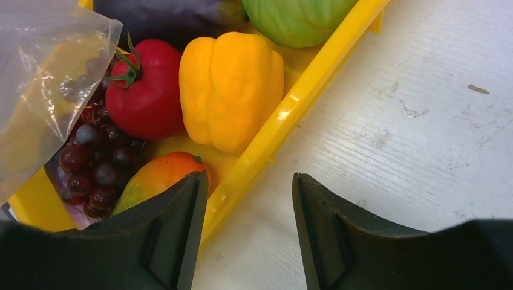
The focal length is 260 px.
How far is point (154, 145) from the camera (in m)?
0.263
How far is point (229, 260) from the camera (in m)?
0.222
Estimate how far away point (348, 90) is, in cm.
20.7
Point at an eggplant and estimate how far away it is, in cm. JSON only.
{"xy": [175, 21], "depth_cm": 21.3}
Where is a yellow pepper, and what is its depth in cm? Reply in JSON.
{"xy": [230, 64], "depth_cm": 16.6}
